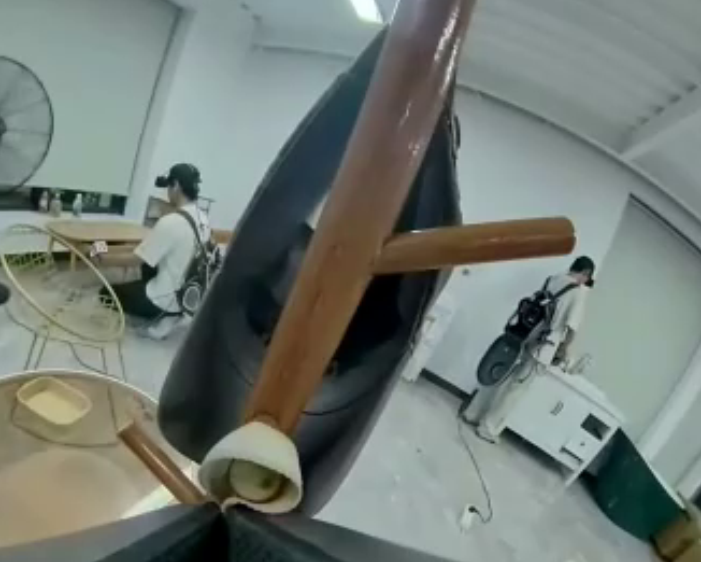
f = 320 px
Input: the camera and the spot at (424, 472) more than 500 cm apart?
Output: No.
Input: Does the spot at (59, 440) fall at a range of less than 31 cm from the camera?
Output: No.
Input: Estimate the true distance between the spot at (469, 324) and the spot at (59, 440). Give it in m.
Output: Around 4.138 m, point to point.
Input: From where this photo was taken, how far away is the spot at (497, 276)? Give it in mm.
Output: About 3989 mm.
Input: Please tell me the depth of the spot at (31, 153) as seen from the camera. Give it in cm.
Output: Approximately 147.2 cm.
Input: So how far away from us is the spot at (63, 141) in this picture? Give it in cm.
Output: I'd say 251.6 cm.
